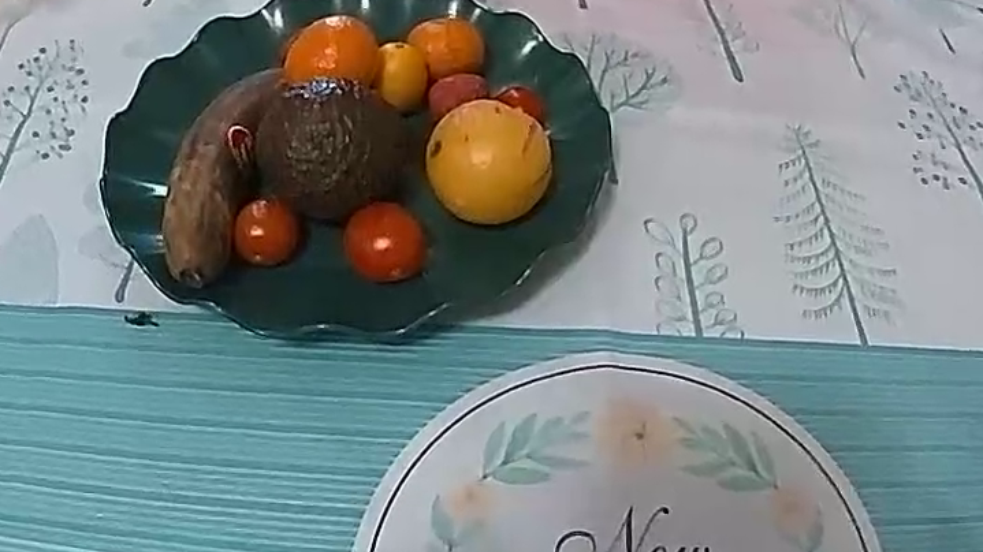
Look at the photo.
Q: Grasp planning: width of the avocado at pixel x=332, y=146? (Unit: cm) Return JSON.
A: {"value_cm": 6.2}
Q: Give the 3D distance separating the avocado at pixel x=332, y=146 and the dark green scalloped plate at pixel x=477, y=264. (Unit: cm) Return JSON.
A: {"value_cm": 8.0}
